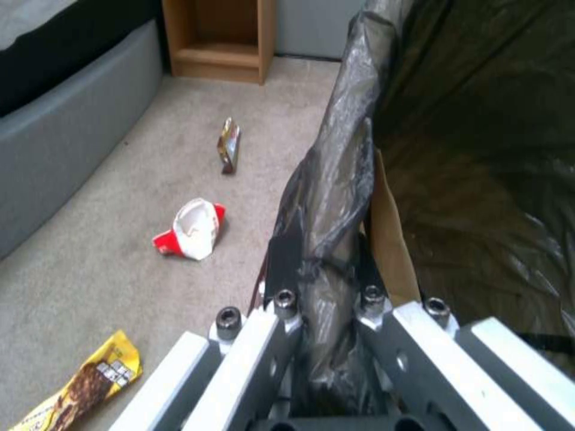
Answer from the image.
Find the difference in distance from the camera, the small dark wrapper near column 230, row 145 versus the yellow wrapper near column 84, row 383.
(A) 47.2cm (B) 29.2cm
Answer:
A
Estimate depth: the spot at column 315, row 27.
(A) 50.7cm (B) 84.9cm (C) 30.3cm (D) 142.2cm
Answer:
D
From the camera, how far is the spot at column 188, row 306?
(A) 113.6cm (B) 57.0cm
Answer:
B
Tell me the distance between the camera and the spot at column 121, row 348.
(A) 95.6cm (B) 187.9cm (C) 369.4cm (D) 48.6cm
Answer:
D
How far off is the spot at column 248, row 136 from whoever took this picture?
(A) 98.9cm (B) 51.5cm
Answer:
A
